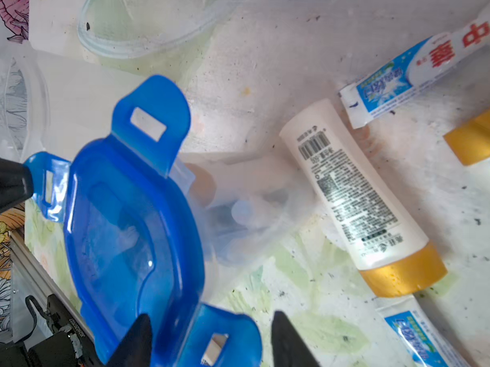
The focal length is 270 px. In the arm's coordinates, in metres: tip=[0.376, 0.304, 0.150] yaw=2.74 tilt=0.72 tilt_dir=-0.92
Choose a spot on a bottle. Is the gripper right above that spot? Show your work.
Bottle: pixel (393, 253)
Going straight down, the gripper lands at: (216, 319)
Gap right in the picture ~ 0.046 m
Gap up in the picture ~ -0.002 m
Picture right, in the arm's axes = (cos(yaw), sin(yaw)) = (cos(2.74), sin(2.74)) = (-0.920, 0.391)
Picture up, in the arm's axes = (-sin(yaw), cos(yaw)) = (-0.391, -0.920)
Move = gap right * picture right + gap up * picture up = 0.046 * (-0.920, 0.391) + (-0.002) * (-0.391, -0.920) = (-0.042, 0.020) m
Goal = tip + move = (0.376, 0.304) + (-0.042, 0.020) = (0.334, 0.324) m
Length of the move = sqrt((-0.042)**2 + 0.020**2) = 0.047 m
Lined up (within 0.02 m)? 0.047 >= 0.02, so no
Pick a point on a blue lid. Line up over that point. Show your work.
Blue lid: pixel (133, 245)
Going straight down, the gripper lands at: (216, 319)
Gap right in the picture ~ -0.036 m
Gap up in the picture ~ 0.019 m
Picture right, in the arm's axes = (cos(yaw), sin(yaw)) = (cos(2.74), sin(2.74)) = (-0.920, 0.391)
Picture up, in the arm's axes = (-sin(yaw), cos(yaw)) = (-0.391, -0.920)
Move = gap right * picture right + gap up * picture up = -0.036 * (-0.920, 0.391) + 0.019 * (-0.391, -0.920) = (0.026, -0.032) m
Goal = tip + move = (0.376, 0.304) + (0.026, -0.032) = (0.402, 0.272) m
Length of the move = sqrt(0.026**2 + (-0.032)**2) = 0.041 m
Already lined up (within 0.02 m)? 0.041 >= 0.02, so no
